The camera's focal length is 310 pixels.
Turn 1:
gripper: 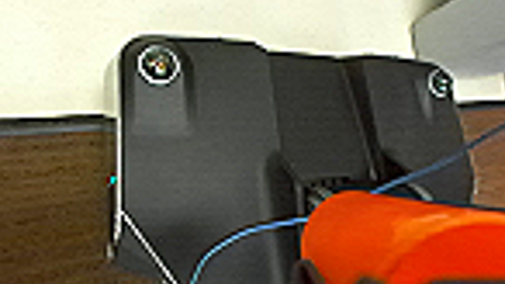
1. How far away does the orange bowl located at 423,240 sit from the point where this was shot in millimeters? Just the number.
114
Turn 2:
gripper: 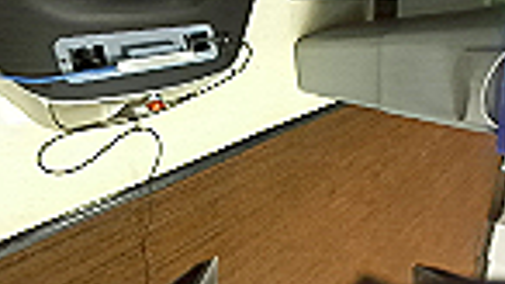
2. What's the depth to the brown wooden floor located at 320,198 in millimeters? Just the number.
1396
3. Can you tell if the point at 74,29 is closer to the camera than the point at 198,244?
Yes.
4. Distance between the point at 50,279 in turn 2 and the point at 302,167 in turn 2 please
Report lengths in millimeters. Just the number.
883
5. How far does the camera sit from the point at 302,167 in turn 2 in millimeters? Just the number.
1275
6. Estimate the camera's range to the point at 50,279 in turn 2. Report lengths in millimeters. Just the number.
783
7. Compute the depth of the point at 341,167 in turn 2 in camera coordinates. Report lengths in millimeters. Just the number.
1443
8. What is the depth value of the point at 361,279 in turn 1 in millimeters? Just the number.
101
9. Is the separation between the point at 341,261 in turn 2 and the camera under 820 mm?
No.
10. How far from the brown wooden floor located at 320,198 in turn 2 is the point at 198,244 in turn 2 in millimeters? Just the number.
602
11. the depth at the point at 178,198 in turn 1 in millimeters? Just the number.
412
